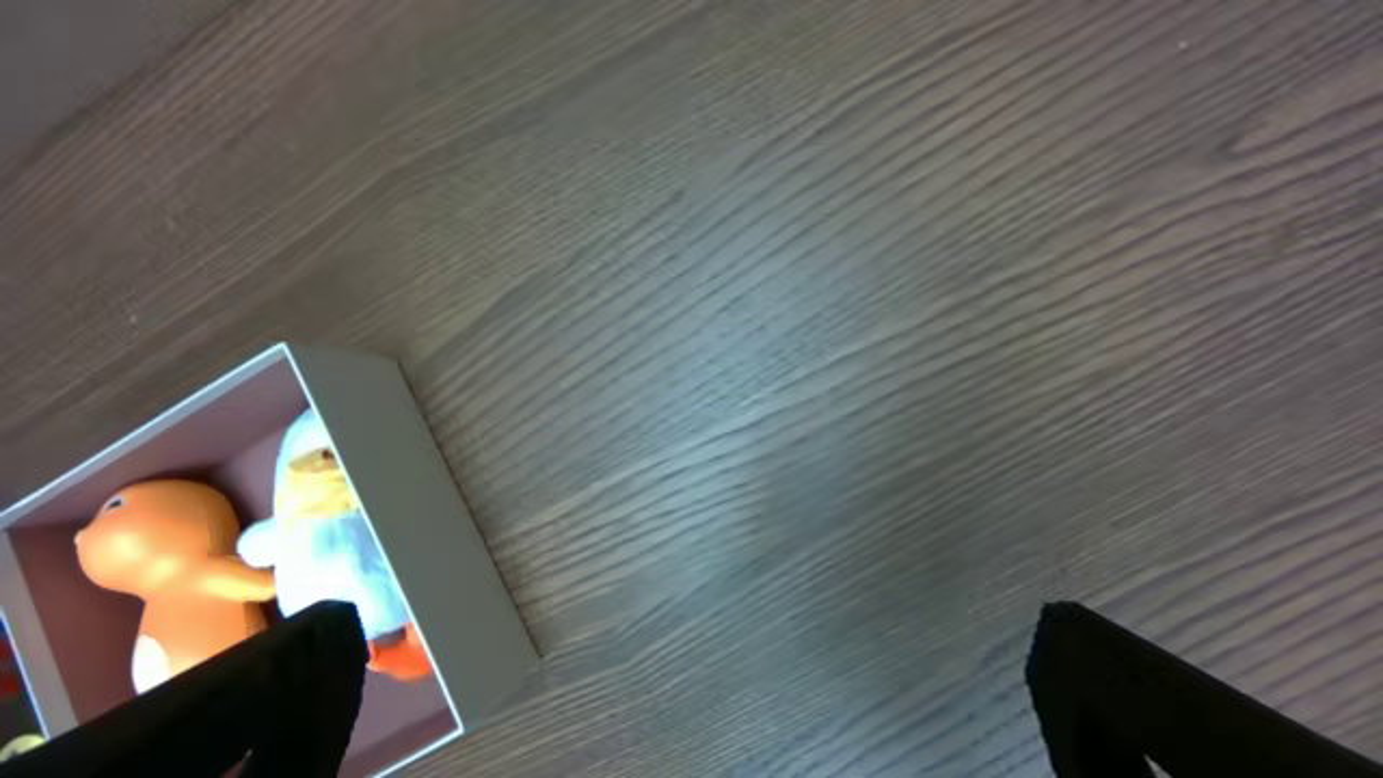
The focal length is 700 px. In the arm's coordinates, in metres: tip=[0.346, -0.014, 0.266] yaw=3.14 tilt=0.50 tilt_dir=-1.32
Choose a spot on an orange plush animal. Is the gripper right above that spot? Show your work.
Orange plush animal: pixel (156, 543)
Spot straight below the gripper: (759, 482)
Gap right in the picture ~ -0.309 m
Gap up in the picture ~ -0.033 m
Picture right, in the arm's axes = (cos(yaw), sin(yaw)) = (cos(3.14), sin(3.14)) = (-1.000, 0.002)
Picture up, in the arm's axes = (-sin(yaw), cos(yaw)) = (-0.002, -1.000)
Move = gap right * picture right + gap up * picture up = -0.309 * (-1.000, 0.002) + (-0.033) * (-0.002, -1.000) = (0.309, 0.032) m
New position = tip + move = (0.346, -0.014) + (0.309, 0.032) = (0.655, 0.018) m
Distance to move = sqrt(0.309**2 + 0.032**2) = 0.311 m
Lined up (within 0.02 m)? 0.311 >= 0.02, so no
